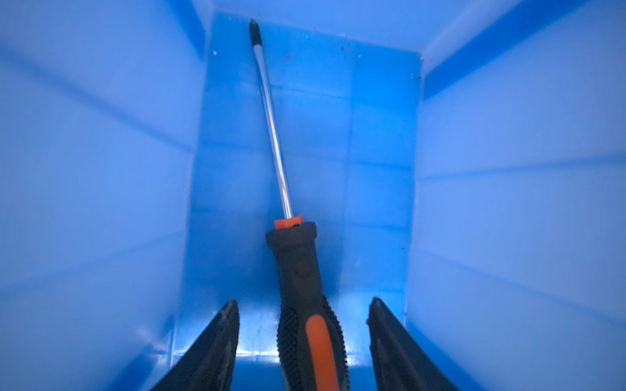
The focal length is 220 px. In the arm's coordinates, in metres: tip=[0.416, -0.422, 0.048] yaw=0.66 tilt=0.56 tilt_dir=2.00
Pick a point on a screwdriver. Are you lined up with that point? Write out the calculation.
Screwdriver: at (311, 348)
Going straight down, the gripper lands at: (304, 313)
Error right in the picture: about 0.003 m
Error up in the picture: about -0.011 m
Picture right, in the arm's axes = (cos(yaw), sin(yaw)) = (cos(0.66), sin(0.66)) = (0.790, 0.613)
Picture up, in the arm's axes = (-sin(yaw), cos(yaw)) = (-0.613, 0.790)
Move = error right * picture right + error up * picture up = 0.003 * (0.790, 0.613) + (-0.011) * (-0.613, 0.790) = (0.009, -0.007) m
Target = tip + move = (0.416, -0.422) + (0.009, -0.007) = (0.425, -0.429) m
Distance to move = sqrt(0.009^2 + (-0.007)^2) = 0.011 m
Lined up (within 0.02 m)? 0.011 < 0.02, so yes
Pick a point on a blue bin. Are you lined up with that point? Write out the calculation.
Blue bin: at (451, 110)
Going straight down, the gripper lands at: (304, 313)
Error right in the picture: about 0.072 m
Error up in the picture: about 0.087 m
Picture right, in the arm's axes = (cos(yaw), sin(yaw)) = (cos(0.66), sin(0.66)) = (0.790, 0.613)
Picture up, in the arm's axes = (-sin(yaw), cos(yaw)) = (-0.613, 0.790)
Move = error right * picture right + error up * picture up = 0.072 * (0.790, 0.613) + 0.087 * (-0.613, 0.790) = (0.004, 0.113) m
Target = tip + move = (0.416, -0.422) + (0.004, 0.113) = (0.420, -0.309) m
Distance to move = sqrt(0.004^2 + 0.113^2) = 0.113 m
Lined up (within 0.02 m)? 0.113 >= 0.02, so no
